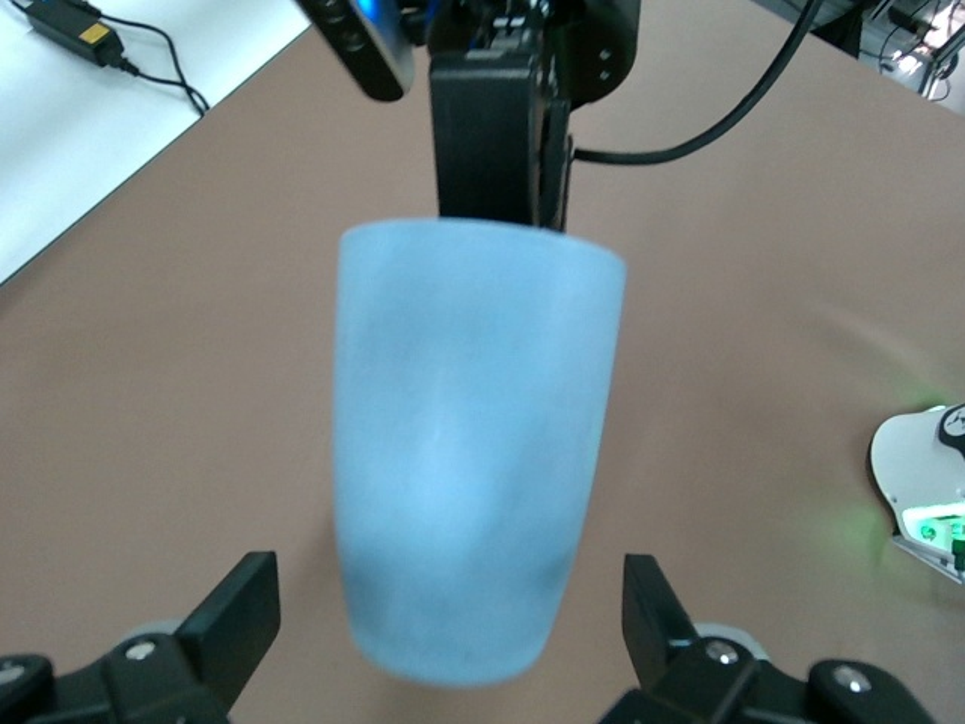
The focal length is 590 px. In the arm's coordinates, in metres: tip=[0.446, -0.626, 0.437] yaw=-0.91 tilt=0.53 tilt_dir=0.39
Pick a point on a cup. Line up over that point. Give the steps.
Cup: pixel (468, 481)
Going straight down, the gripper lands at: (450, 589)
Error right in the picture ≈ 0.002 m
Error up in the picture ≈ 0.027 m
Picture right, in the arm's axes = (cos(yaw), sin(yaw)) = (cos(-0.91), sin(-0.91)) = (0.614, -0.790)
Picture up, in the arm's axes = (-sin(yaw), cos(yaw)) = (0.790, 0.614)
Move = error right * picture right + error up * picture up = 0.002 * (0.614, -0.790) + 0.027 * (0.790, 0.614) = (0.023, 0.015) m
Target = tip + move = (0.446, -0.626) + (0.023, 0.015) = (0.469, -0.611) m
Distance to move = sqrt(0.023^2 + 0.015^2) = 0.027 m
Already lined up (within 0.02 m)? 0.027 >= 0.02, so no
